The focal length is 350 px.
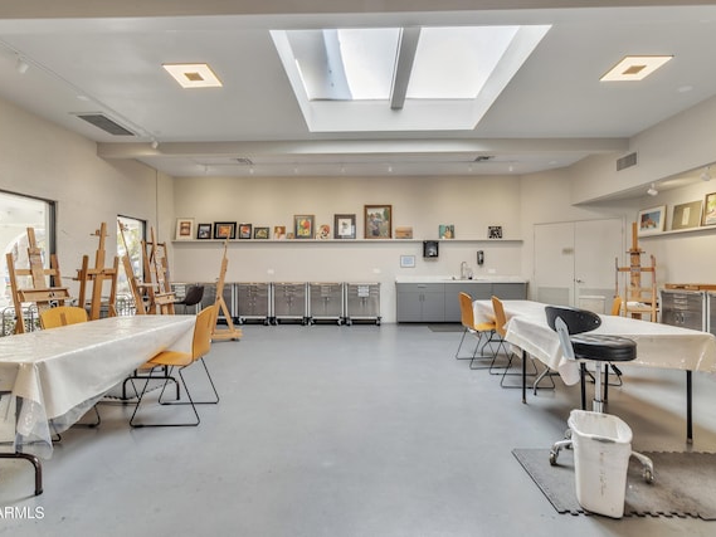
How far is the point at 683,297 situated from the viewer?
18.0 feet

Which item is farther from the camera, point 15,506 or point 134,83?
point 134,83

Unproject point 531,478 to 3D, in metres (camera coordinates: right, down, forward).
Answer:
(1.07, 1.29, 2.15)

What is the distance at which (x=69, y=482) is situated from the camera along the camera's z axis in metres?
2.13

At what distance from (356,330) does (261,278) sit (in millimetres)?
2853

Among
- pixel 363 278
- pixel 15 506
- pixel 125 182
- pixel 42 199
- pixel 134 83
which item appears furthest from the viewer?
pixel 363 278

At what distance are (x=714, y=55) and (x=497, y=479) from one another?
4.68m

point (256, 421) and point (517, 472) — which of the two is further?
point (256, 421)

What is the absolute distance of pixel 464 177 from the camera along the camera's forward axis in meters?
8.56

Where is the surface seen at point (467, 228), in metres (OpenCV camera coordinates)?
(2.69, -0.99, 8.57)

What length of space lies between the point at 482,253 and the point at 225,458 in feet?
24.7

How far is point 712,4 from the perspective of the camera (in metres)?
2.57

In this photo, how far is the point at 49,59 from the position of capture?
142 inches

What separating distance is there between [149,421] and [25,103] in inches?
181

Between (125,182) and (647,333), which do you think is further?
(125,182)

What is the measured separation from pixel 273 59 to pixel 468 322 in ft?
12.7

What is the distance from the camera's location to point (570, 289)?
7.80 m

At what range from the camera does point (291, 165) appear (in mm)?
7560

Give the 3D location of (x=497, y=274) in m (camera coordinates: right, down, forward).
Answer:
(3.44, 0.15, 8.59)

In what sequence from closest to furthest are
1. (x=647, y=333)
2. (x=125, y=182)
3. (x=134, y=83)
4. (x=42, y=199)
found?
(x=647, y=333) → (x=134, y=83) → (x=42, y=199) → (x=125, y=182)

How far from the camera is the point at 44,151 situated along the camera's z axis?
502 cm

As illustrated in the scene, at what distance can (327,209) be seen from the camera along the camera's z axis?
339 inches

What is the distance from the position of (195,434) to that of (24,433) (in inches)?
44.6
